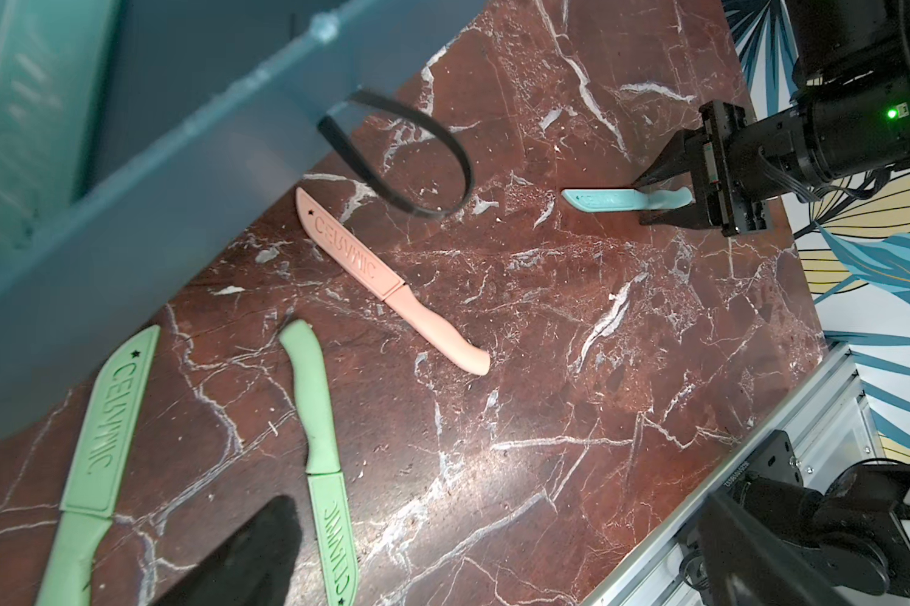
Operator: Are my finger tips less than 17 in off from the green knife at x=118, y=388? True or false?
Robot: true
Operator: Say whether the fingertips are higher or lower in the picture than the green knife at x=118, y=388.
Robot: lower
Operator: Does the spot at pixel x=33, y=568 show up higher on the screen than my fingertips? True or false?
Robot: false
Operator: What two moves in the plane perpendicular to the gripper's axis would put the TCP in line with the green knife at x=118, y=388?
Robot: 7.5 in left; 2.0 in down
